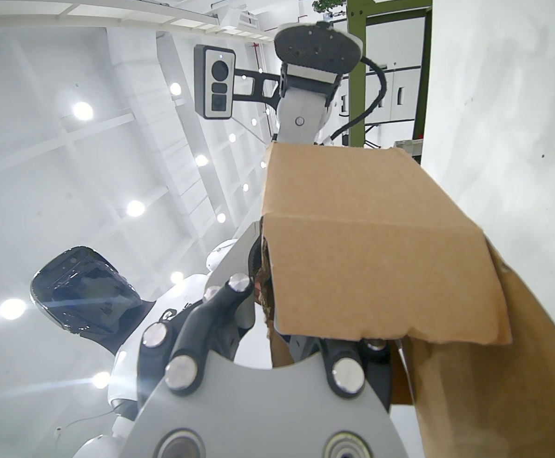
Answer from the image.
What's the z-distance of the carton at (370, 262) from the camera?

0.07 m.

How far into the scene is point (163, 14), counting from the camera?

3.23 m.

Let me know the depth of point (99, 169).

3.44 m.

If I drew a straight line from the carton at (370, 262) to point (153, 359), how long would it be?

0.07 m.

